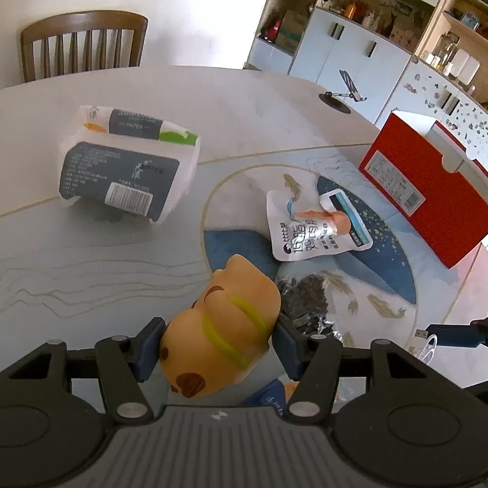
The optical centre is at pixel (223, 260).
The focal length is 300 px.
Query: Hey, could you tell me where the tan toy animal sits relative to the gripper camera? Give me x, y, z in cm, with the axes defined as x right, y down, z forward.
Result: [-0.3, 3.7, 11.8]
